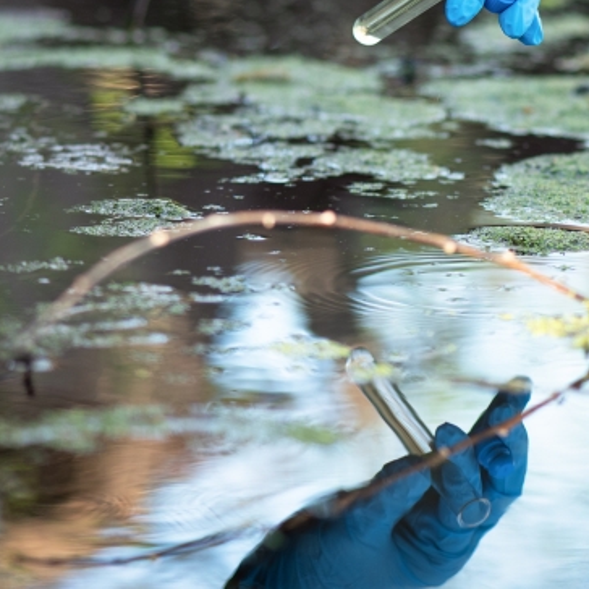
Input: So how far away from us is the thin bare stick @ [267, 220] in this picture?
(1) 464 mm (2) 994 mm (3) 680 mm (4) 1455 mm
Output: 2
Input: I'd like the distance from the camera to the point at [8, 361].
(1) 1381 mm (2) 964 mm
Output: 2
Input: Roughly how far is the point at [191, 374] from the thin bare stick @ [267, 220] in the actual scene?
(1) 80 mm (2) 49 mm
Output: 1
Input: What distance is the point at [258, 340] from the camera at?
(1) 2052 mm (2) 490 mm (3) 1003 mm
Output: 3
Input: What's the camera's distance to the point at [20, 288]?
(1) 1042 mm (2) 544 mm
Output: 1
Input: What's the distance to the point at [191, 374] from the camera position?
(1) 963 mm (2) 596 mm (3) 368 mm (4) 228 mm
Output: 1
